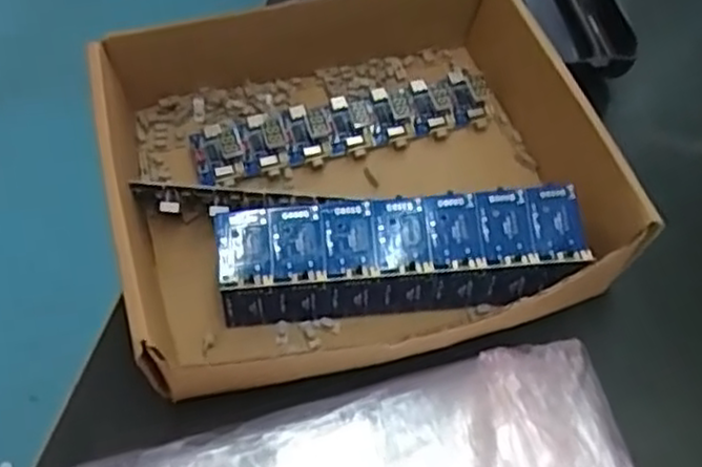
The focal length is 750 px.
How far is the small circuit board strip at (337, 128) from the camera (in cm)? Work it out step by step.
Opposite edges: (193, 165), (485, 101)
Physical span ≈ 14.5 cm
Apparent span = √((485 − 193)² + (165 − 101)²) = 299 px
Distance from the camera = focal length × physical span / apparent span = 750 × 14.5 / 299 = 36.4 cm
